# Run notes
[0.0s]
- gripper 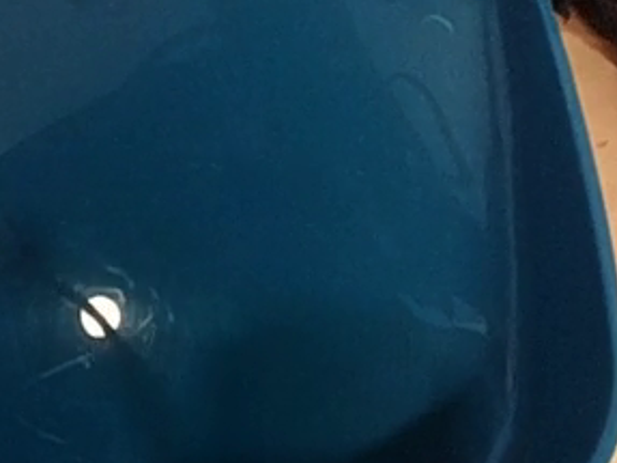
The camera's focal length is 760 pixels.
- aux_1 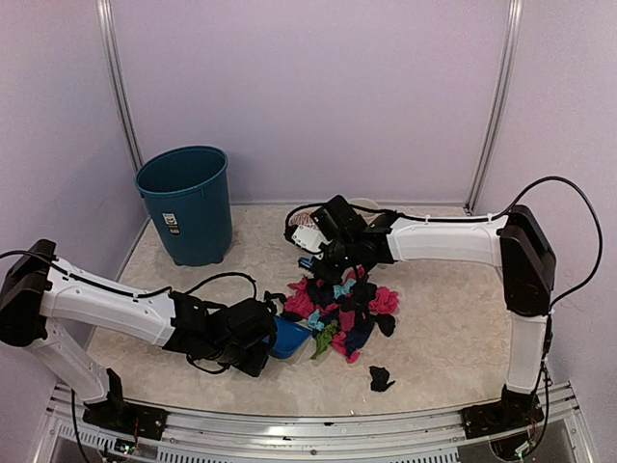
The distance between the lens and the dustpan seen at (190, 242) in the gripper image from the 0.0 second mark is 5 in.
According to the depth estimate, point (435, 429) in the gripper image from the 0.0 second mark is 5 in from the camera.
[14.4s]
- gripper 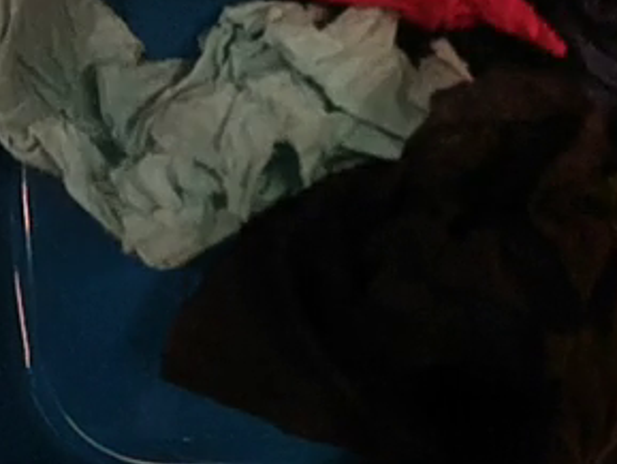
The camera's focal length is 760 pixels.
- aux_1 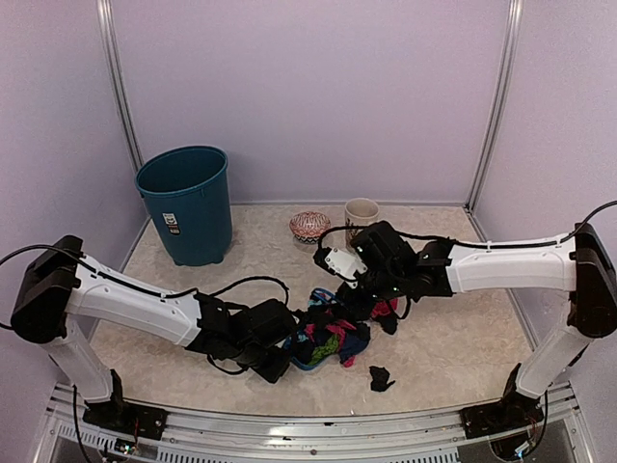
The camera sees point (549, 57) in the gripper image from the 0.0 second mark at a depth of 5 in.
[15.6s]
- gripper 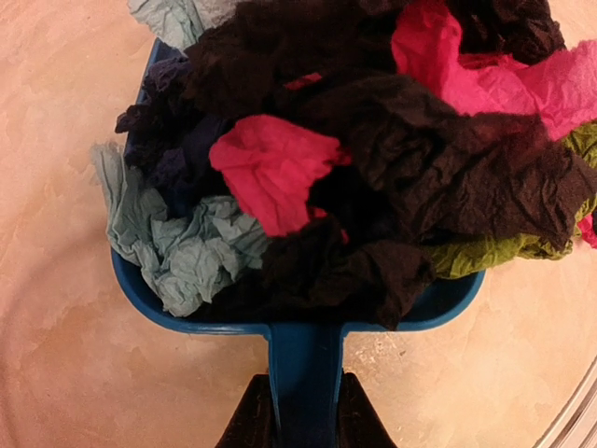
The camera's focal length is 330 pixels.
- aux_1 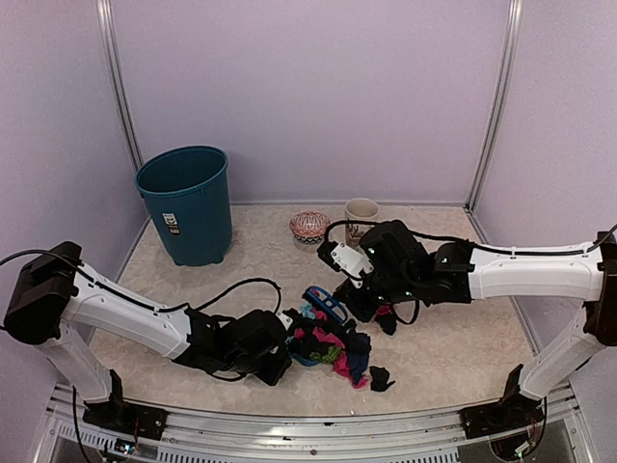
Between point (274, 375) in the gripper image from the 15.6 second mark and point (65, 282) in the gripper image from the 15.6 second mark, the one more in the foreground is point (274, 375) in the gripper image from the 15.6 second mark.
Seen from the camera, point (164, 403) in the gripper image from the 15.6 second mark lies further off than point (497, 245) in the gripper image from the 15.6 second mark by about 1 in.
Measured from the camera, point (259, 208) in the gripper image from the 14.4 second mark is 3 in away.
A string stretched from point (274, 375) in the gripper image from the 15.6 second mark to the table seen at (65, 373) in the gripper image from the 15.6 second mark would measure 3 in.
